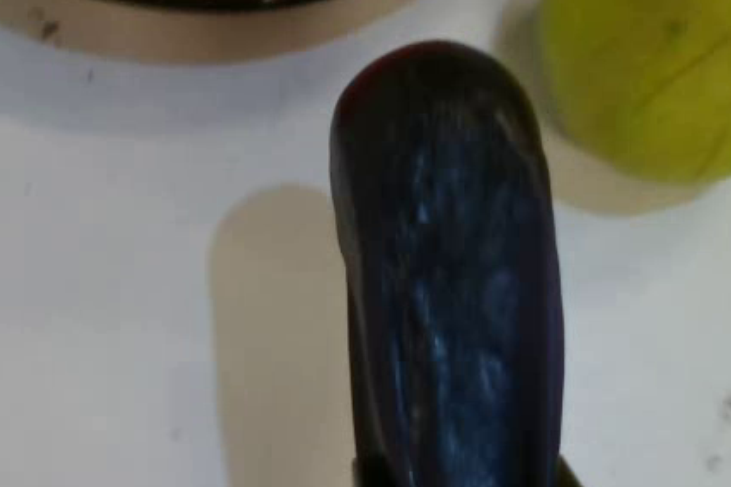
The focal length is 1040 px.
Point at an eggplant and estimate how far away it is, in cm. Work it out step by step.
Location: (437, 166)
Endpoints: (351, 325), (561, 303)
Size in pixels = √((561 − 351)² + (325 − 303)²) = 211 px
Actual size ≈ 3.2 cm
Depth = focal length × actual size ÷ size in pixels = 1040 × 3.2 ÷ 211 = 15.8 cm
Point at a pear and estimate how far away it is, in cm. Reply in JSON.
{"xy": [681, 24], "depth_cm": 24.4}
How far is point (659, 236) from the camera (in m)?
0.301
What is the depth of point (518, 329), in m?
0.155
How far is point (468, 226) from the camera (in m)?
0.156
